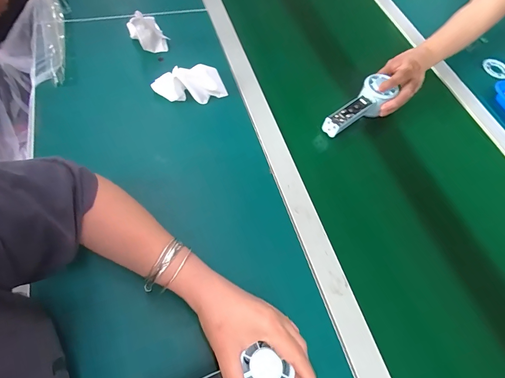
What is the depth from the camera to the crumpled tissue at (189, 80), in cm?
55.5
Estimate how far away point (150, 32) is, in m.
0.560
